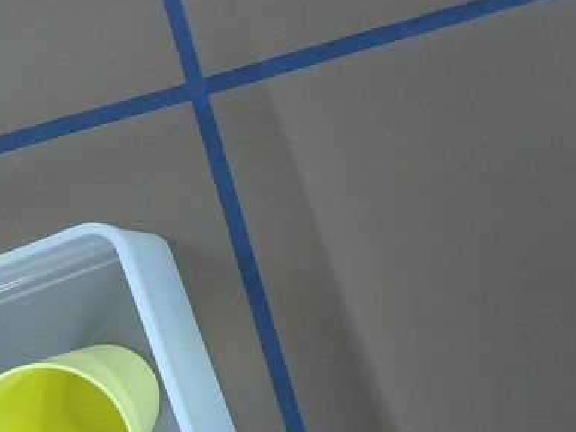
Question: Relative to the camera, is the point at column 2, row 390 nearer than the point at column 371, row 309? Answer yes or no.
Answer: Yes.

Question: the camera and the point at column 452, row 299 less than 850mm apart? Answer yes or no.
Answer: Yes.

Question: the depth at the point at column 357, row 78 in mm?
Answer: 380mm.

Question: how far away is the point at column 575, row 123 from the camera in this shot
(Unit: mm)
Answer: 374mm.

